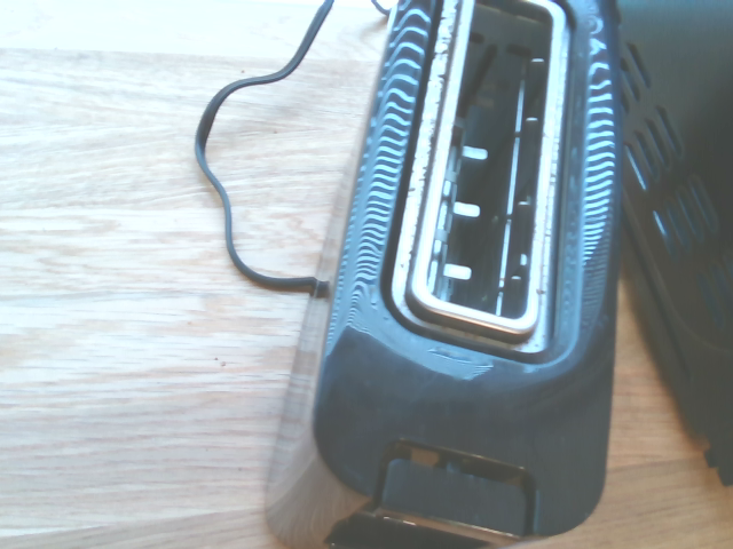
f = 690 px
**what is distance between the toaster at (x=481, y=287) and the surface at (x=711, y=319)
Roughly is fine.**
approximately 170 mm

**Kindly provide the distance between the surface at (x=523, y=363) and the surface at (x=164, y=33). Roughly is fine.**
approximately 316 mm

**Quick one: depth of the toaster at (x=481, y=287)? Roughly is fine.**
approximately 252 mm

